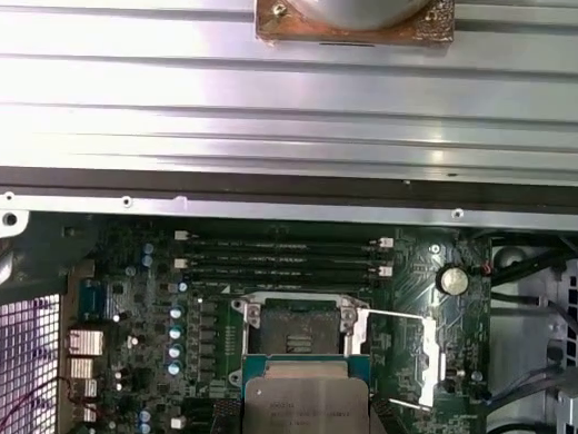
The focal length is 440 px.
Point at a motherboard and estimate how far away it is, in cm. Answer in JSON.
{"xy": [188, 299], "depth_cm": 33.1}
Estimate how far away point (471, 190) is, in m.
0.182
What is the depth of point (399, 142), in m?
0.355
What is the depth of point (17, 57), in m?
0.358
